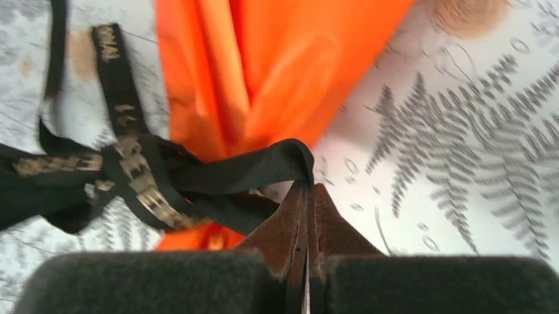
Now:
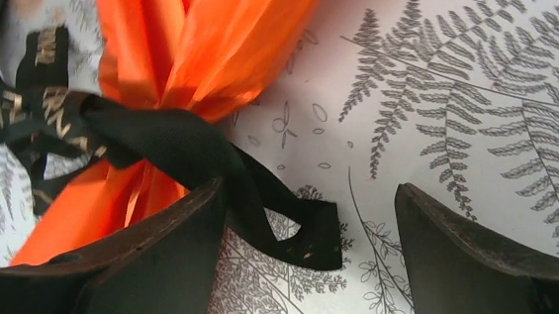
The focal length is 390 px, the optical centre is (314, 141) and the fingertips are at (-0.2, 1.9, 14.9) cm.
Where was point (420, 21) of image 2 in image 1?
[426, 97]
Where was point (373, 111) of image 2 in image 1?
[393, 165]
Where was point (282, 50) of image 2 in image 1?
[324, 125]
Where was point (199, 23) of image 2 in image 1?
[263, 110]
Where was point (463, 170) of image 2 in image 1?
[464, 210]
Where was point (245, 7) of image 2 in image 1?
[300, 100]
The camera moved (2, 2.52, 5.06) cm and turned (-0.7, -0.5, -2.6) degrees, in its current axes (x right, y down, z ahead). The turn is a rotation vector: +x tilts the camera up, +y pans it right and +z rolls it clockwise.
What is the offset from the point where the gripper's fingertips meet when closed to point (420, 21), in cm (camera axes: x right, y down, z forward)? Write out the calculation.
In image 1: (426, 97)
Lens distortion: small
Corrected for the turn = (426, 97) rotated by (0.7, 0.5, 2.6) degrees = (432, 97)
Parallax in y = 97 − 21 = 76 px
Pixels from centre = 97 − 141 = -44 px
Depth = (focal length × move down − pixels from centre × move ahead) / parallax = (390 × 2.52 − (-44) × 5.06) / 76 = (982.8 − (-222.64)) / 76 = 1205.44 / 76 = 15.9 cm
Right of the camera = (x − centre x) × depth / focal length = (420 − 314) × 15.9 / 390 = 4.3 cm
Down from the camera = (y − centre y) × depth / focal length = (21 − 141) × 15.9 / 390 = -4.9 cm
From the fingertips = (right, down, depth) − fingertips = (4.3, -4.9, 15.9) − (-0.2, 1.9, 14.9) = (4.5, -6.8, 1.0) cm
Between the fingers? no
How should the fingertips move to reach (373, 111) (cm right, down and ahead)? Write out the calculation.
In image 1: (393, 165)
Lens distortion: small
Corrected for the turn = (393, 165) rotated by (0.7, 0.5, 2.6) degrees = (395, 164)
Parallax in y = 164 − 111 = 53 px
Pixels from centre = 164 − 141 = 23 px
Depth = (focal length × move down − pixels from centre × move ahead) / parallax = (390 × 2.52 − 23 × 5.06) / 53 = (982.8 − 116.38) / 53 = 866.42 / 53 = 16.3 cm
Right of the camera = (x − centre x) × depth / focal length = (373 − 314) × 16.3 / 390 = 2.5 cm
Down from the camera = (y − centre y) × depth / focal length = (111 − 141) × 16.3 / 390 = -1.3 cm
From the fingertips = (right, down, depth) − fingertips = (2.5, -1.3, 16.3) − (-0.2, 1.9, 14.9) = (2.7, -3.2, 1.4) cm
Between the fingers? no
